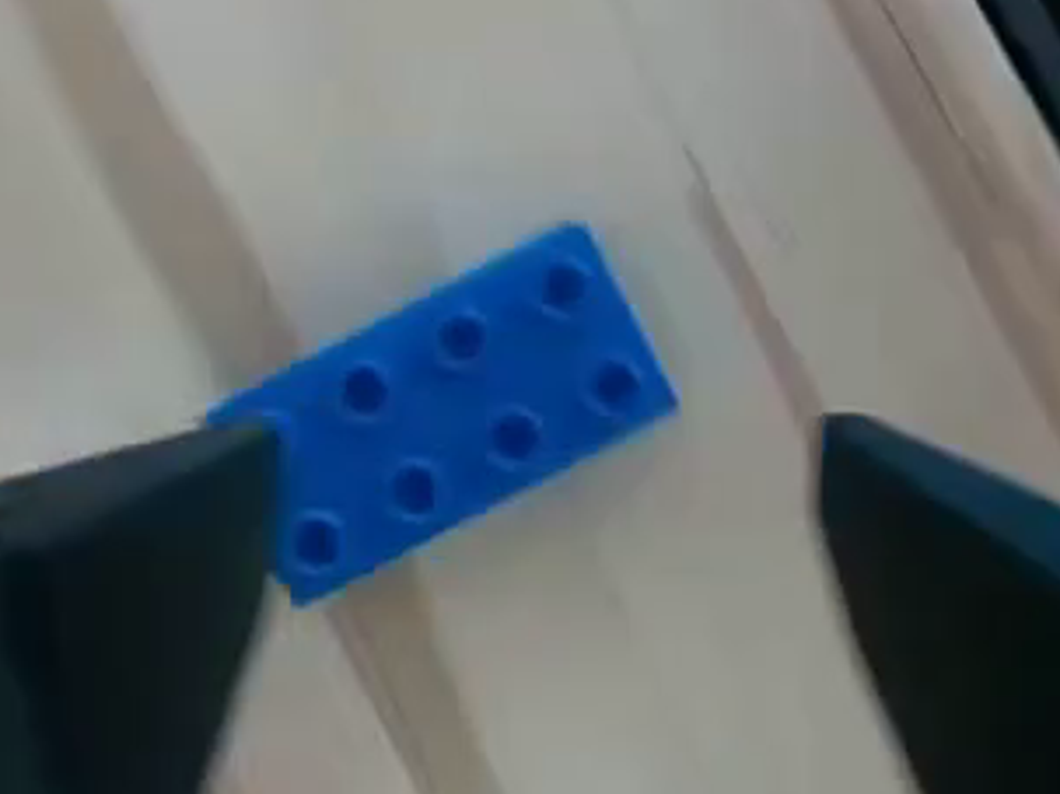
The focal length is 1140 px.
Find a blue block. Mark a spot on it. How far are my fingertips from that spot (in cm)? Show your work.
Where the fingertips would meet: at (547, 470), depth ≈ 11.0 cm
Blue block: at (467, 393), depth ≈ 16.5 cm
Forward = object depth − fingertip depth = 16.5 − 11.0 = 5.5 cm
Right of the fingertips ≈ -0.6 cm
Down from the fingertips ≈ -0.2 cm
Straight-line distance = √(forward² + right² + down²) = √(5.5² + (-0.6)² + (-0.2)²) = 5.5 cm
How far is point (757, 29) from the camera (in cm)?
19.1
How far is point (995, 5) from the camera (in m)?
0.190
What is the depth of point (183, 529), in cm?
8.2
